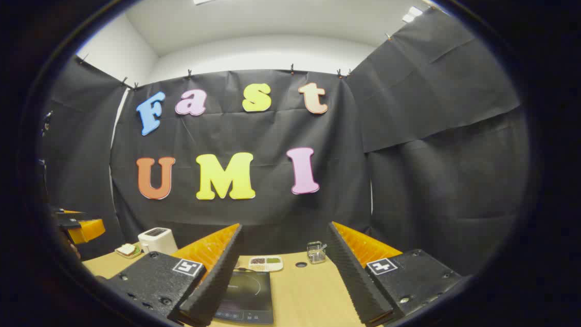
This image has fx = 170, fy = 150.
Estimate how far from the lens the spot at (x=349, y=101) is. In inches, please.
Seen from the camera, the spot at (x=349, y=101) lies at a depth of 44.3 inches.
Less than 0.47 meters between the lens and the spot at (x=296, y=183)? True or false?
False.
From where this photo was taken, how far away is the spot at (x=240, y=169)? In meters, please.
The camera is separated from the spot at (x=240, y=169) by 0.971 meters.
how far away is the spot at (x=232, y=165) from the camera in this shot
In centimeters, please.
The spot at (x=232, y=165) is at a depth of 97.0 centimeters.
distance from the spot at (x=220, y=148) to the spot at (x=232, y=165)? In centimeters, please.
Straight-line distance, the spot at (x=220, y=148) to the spot at (x=232, y=165): 14.8 centimeters.
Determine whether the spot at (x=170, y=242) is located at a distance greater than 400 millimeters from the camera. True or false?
True.
